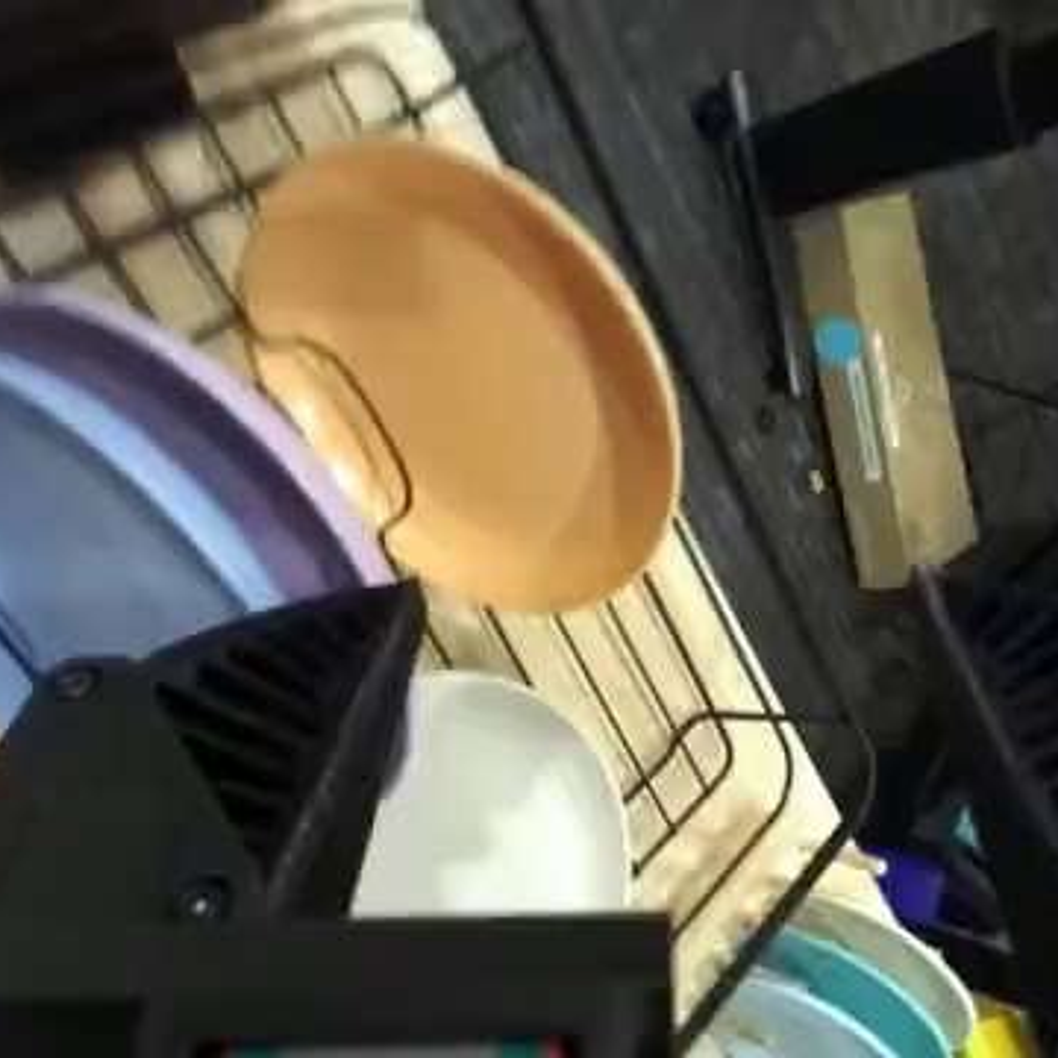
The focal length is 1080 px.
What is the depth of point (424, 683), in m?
0.393
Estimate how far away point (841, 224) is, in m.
1.758
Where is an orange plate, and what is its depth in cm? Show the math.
Position in the image: (456, 354)
Endpoints: (317, 159), (627, 577)
Apparent size = √((627 − 317)² + (577 − 159)²) = 520 px
True size ≈ 16.7 cm
Distance from the camera = focal length × true size ÷ apparent size = 1080 × 16.7 ÷ 520 = 34.7 cm
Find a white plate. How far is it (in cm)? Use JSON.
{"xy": [504, 839], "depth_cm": 44.6}
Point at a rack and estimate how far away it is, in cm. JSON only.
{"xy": [130, 233], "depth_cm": 37.8}
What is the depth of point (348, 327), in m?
0.383
